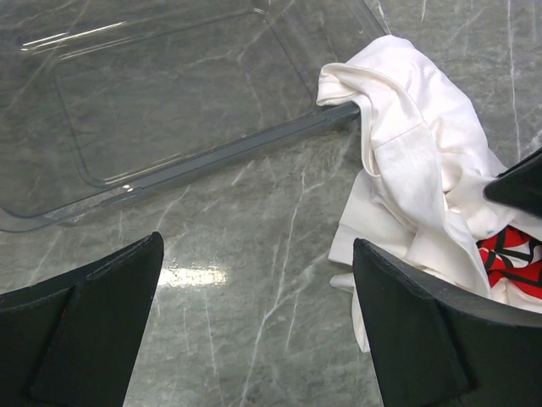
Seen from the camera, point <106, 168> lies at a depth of 0.369 m.
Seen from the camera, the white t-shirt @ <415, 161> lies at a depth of 0.318 m.
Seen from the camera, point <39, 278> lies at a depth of 0.324 m.
